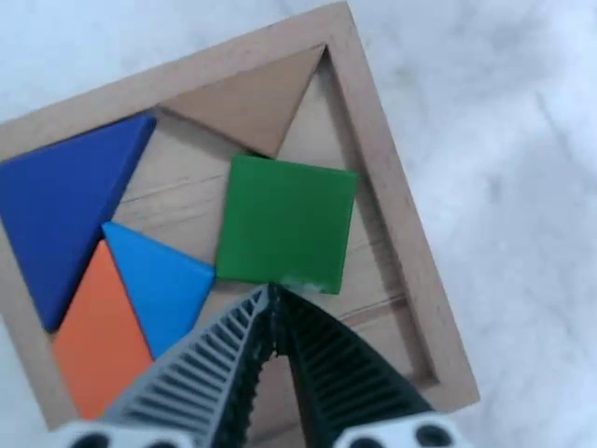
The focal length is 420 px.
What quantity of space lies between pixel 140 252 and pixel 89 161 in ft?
0.08

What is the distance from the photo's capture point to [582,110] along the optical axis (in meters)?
0.12

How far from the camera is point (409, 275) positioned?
0.11m

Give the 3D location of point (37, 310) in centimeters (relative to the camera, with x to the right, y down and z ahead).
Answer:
(-6.4, 2.3, 10.8)

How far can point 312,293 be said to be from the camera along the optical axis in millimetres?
115

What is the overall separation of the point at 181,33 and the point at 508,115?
0.09 metres

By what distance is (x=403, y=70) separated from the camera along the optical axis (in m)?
0.11

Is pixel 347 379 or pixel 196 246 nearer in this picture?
pixel 347 379

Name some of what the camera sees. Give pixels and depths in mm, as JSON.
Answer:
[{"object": "square wooden tray", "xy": [382, 168], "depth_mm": 108}, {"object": "tan triangle", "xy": [252, 99], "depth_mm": 105}, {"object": "dark blue triangle", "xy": [60, 201], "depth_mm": 105}, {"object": "green square", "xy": [284, 224], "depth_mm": 109}, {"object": "light blue triangle", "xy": [163, 279], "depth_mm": 108}]

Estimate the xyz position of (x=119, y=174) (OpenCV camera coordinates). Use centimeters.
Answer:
(-4.2, -1.1, 10.5)

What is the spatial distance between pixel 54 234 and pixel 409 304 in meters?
0.09

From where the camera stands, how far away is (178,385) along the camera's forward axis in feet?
0.29

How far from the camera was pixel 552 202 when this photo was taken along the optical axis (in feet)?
0.38

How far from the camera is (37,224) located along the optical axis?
106mm

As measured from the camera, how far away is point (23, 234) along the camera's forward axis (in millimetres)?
106

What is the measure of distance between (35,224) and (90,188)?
0.02m

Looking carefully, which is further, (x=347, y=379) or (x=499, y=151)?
(x=499, y=151)
